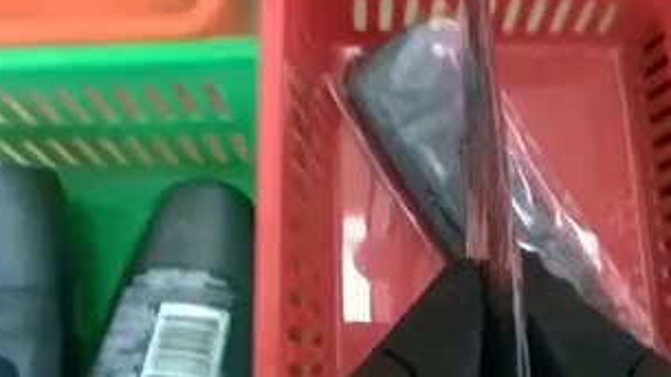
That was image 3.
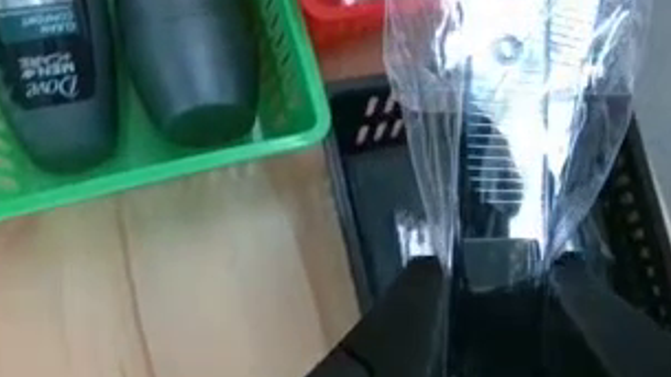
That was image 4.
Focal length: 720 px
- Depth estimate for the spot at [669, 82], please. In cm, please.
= 122.9
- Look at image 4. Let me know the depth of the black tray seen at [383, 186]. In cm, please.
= 28.0
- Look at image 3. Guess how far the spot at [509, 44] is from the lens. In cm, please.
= 19.6
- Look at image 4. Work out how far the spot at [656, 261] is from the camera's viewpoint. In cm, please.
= 24.4
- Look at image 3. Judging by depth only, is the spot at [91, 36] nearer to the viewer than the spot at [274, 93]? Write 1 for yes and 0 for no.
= 0
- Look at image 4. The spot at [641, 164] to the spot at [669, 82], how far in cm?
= 111.9
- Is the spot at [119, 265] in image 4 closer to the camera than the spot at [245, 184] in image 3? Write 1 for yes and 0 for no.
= 0
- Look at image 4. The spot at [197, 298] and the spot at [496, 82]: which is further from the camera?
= spot at [197, 298]
